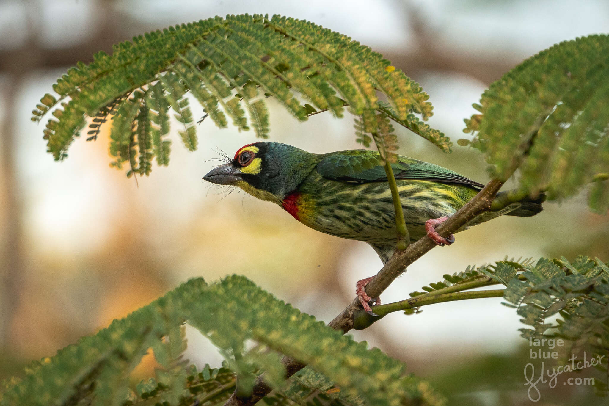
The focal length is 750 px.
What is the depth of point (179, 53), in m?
0.208
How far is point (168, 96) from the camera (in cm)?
20.2
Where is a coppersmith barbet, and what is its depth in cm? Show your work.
Location: (357, 193)
Opposite edges: (210, 172), (539, 211)
Span in the image = sqrt((539 - 210)^2 + (211 - 172)^2) = 331 px
Real span ≈ 15.6 cm
Depth = focal length * real span / span in the image = 750 * 15.6 / 331 = 35.3 cm
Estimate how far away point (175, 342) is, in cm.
17.8
